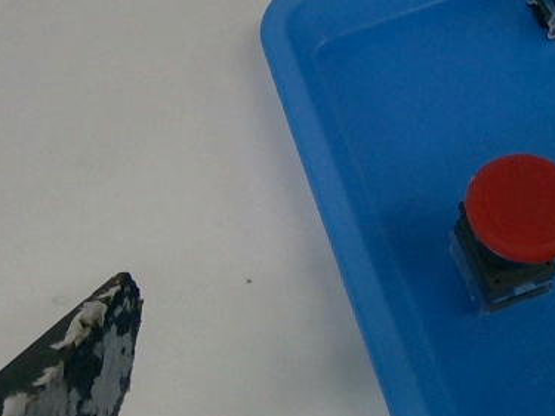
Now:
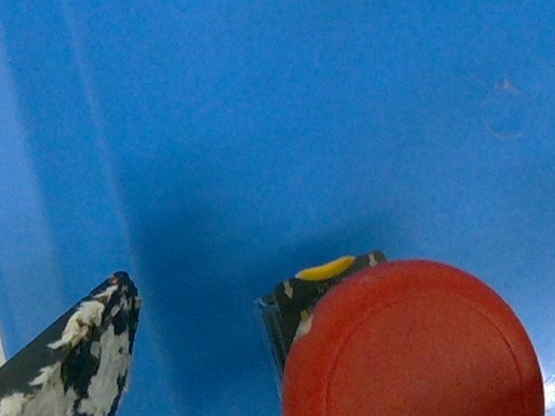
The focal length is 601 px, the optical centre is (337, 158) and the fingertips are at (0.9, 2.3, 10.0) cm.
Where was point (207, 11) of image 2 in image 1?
[407, 99]
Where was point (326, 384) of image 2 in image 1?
[486, 195]
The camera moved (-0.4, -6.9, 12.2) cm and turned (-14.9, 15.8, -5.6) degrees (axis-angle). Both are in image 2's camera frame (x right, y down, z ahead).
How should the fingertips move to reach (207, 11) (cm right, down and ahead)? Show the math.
Match in image 1: (407, 99)
Lens distortion: small
Corrected for the turn = (407, 99) rotated by (14.9, -15.8, 5.6) degrees = (253, -69)
Parallax in y = -69 − 11 = -80 px
Pixels from centre = -69 − 158 = -227 px
Depth = (focal length × move down − pixels from centre × move ahead) ÷ parallax = (601 × (-6.9) − (-227) × 12.2) ÷ (-80) = (-4146.9 − (-2769.4)) ÷ (-80) = -1377.5 ÷ (-80) = 17.2 cm
Right of the camera = (x − centre x) × depth ÷ focal length = (207 − 337) × 17.2 ÷ 601 = -3.7 cm
Down from the camera = (y − centre y) × depth ÷ focal length = (11 − 158) × 17.2 ÷ 601 = -4.2 cm
Offset = (right, down, depth) − fingertips = (-3.7, -4.2, 17.2) − (0.9, 2.3, 10.0) = (-4.6, -6.5, 7.2) cm
Would closing now pinch that exact spot? no
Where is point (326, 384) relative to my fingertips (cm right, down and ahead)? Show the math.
Match in image 1: (486, 195)
Lens distortion: small
Corrected for the turn = (486, 195) rotated by (14.9, -15.8, 5.6) degrees = (321, 44)
Parallax in y = 44 − 384 = -340 px
Pixels from centre = 44 − 158 = -114 px
Depth = (focal length × move down − pixels from centre × move ahead) ÷ parallax = (601 × (-6.9) − (-114) × 12.2) ÷ (-340) = (-4146.9 − (-1390.8)) ÷ (-340) = -2756.1 ÷ (-340) = 8.1 cm
Right of the camera = (x − centre x) × depth ÷ focal length = (326 − 337) × 8.1 ÷ 601 = -0.1 cm
Down from the camera = (y − centre y) × depth ÷ focal length = (384 − 158) × 8.1 ÷ 601 = 3.0 cm
Offset = (right, down, depth) − fingertips = (-0.1, 3.0, 8.1) − (0.9, 2.3, 10.0) = (-1.0, 0.7, -1.9) cm
Would closing now pinch that exact spot? yes
